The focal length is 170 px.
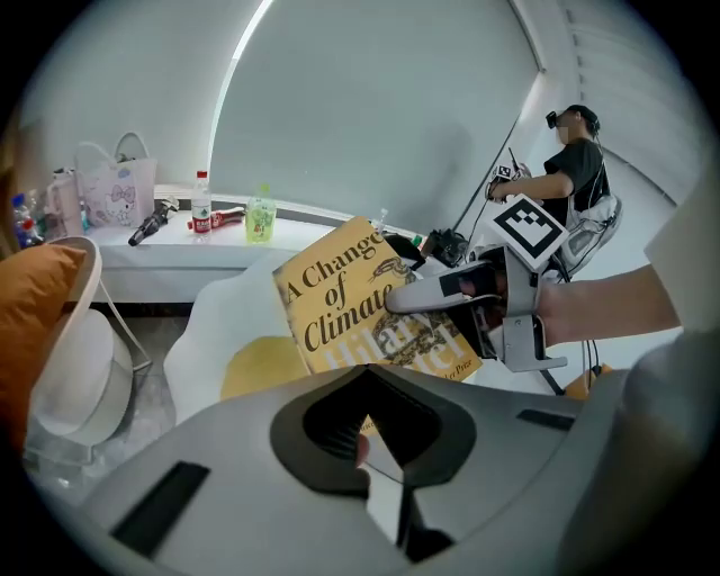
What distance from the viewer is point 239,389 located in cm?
34.6

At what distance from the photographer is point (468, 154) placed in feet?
2.965

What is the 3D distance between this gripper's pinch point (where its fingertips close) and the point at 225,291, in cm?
56.0

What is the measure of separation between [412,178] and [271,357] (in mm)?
1102

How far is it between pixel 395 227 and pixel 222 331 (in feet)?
3.531

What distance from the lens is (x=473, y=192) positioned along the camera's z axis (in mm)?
1205

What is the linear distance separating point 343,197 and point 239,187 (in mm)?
477

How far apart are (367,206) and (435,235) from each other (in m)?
0.576

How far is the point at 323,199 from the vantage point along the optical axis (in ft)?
2.471

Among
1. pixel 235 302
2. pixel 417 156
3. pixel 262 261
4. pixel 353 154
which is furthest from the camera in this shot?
pixel 417 156

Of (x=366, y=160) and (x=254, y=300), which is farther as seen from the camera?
(x=366, y=160)

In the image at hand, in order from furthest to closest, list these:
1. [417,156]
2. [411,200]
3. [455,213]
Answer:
[455,213] > [411,200] > [417,156]

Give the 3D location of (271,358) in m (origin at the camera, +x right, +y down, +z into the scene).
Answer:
(-0.264, 0.210, 0.438)

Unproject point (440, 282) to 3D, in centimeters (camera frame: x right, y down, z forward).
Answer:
(6.4, -0.3, 13.2)

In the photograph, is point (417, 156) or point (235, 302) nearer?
point (235, 302)

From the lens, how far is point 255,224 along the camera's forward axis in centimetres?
52.6

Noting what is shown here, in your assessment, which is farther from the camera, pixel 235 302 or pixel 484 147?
pixel 484 147

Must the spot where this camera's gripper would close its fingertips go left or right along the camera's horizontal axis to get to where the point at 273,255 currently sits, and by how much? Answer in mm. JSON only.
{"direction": "left", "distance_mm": 330}

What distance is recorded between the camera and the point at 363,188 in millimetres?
804

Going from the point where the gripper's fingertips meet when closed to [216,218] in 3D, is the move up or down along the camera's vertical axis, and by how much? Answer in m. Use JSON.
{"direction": "up", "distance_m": 0.320}

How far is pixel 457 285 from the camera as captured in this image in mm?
129

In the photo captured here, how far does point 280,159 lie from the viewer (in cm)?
54.5

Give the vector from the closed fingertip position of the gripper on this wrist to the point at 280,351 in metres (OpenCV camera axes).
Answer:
(-0.252, 0.142, 0.349)

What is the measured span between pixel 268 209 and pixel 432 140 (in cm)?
94.3

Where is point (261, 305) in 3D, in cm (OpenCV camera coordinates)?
(-32.4, 6.2, 49.7)

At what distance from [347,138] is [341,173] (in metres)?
0.159

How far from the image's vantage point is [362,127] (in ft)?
1.928
